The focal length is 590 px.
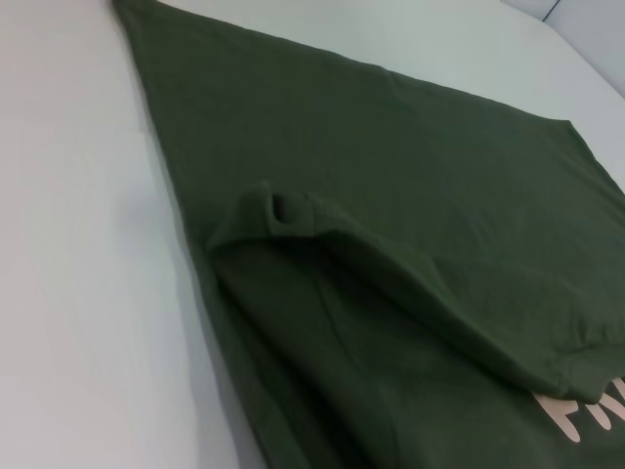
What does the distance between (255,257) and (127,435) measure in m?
0.104

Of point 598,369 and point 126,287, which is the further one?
point 598,369

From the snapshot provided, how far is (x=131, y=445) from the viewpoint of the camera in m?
0.200

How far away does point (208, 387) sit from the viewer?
9.01 inches

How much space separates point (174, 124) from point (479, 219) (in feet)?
0.725

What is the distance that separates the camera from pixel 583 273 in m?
0.439

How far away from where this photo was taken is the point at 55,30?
1.129 feet

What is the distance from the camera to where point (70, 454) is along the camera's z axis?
0.189 meters

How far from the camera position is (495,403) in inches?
11.54

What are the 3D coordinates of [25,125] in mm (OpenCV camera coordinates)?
(-131, -53, 281)

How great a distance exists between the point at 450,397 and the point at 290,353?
3.33 inches

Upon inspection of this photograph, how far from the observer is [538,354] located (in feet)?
1.112

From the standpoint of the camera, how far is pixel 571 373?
339 mm

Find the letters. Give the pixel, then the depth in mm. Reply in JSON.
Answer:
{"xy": [563, 421], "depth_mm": 311}

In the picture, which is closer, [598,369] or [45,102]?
[45,102]

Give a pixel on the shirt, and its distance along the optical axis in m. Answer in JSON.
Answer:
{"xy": [391, 195], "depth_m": 0.390}

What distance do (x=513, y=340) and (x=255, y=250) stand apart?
0.521 ft

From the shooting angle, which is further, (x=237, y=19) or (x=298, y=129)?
(x=237, y=19)

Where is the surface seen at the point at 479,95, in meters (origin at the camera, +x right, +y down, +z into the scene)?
(0.181, -0.148, 0.621)
